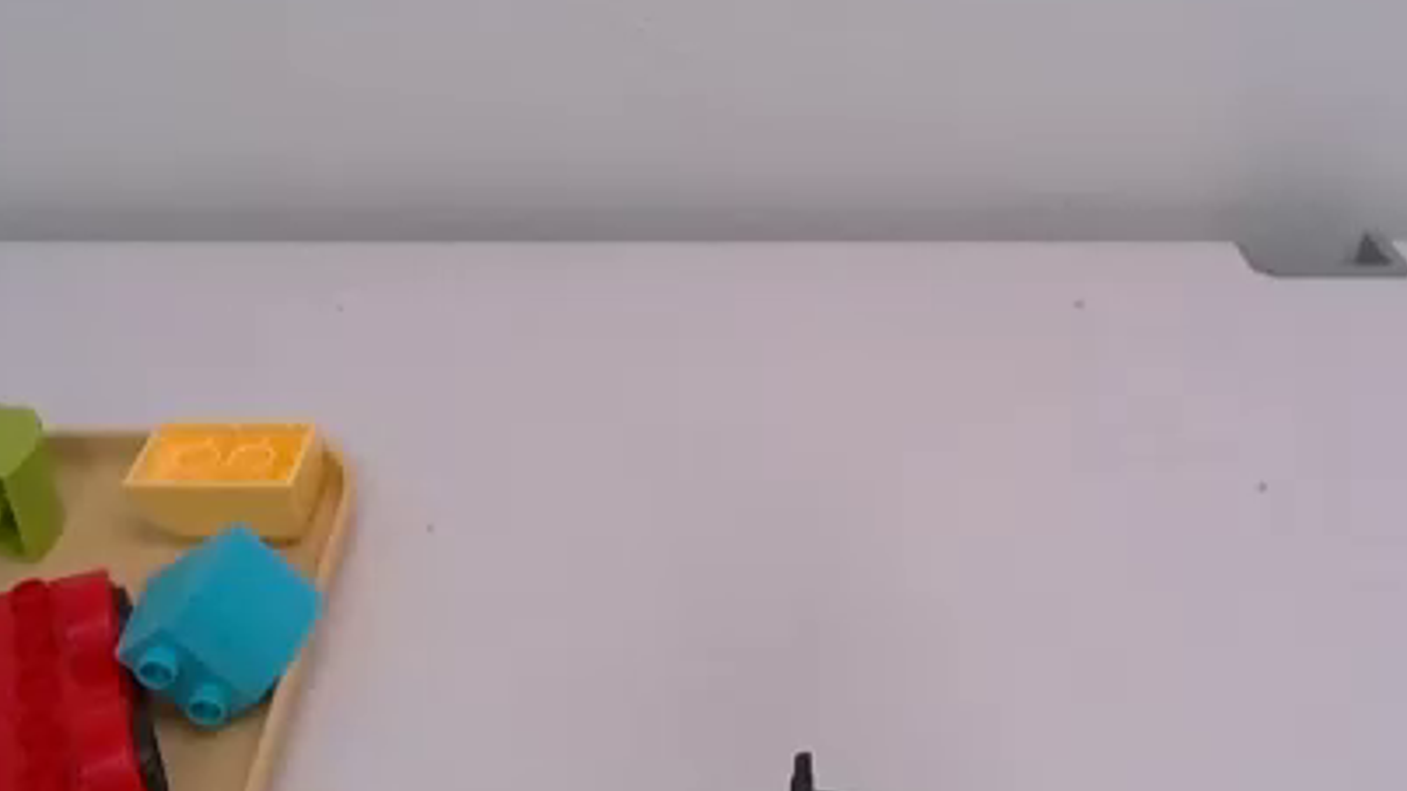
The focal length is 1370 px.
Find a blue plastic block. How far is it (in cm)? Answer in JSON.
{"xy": [218, 628], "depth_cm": 33.1}
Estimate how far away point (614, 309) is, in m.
0.523
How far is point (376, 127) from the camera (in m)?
0.565
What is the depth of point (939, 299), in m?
0.531
